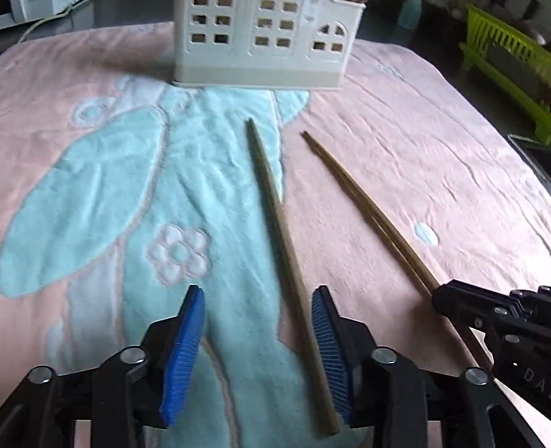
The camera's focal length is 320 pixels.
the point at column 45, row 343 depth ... 12.4 cm.
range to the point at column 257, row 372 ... 14.3 cm.
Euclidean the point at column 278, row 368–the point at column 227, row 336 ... 3.0 cm.
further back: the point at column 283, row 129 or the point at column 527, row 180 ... The point at column 527, row 180.
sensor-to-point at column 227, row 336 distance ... 15.2 cm.
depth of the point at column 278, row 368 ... 14.6 cm.
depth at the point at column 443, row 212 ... 24.0 cm.
